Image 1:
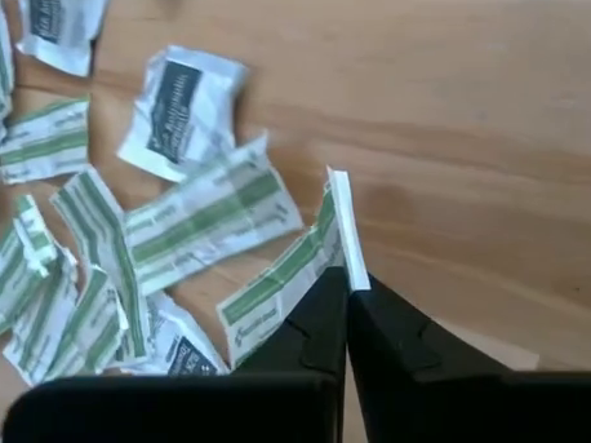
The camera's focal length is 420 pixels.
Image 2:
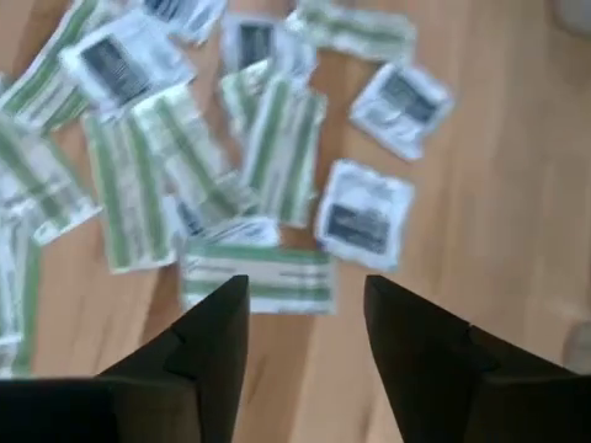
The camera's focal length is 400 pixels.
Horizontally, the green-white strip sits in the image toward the left.
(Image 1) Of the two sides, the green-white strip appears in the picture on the left.
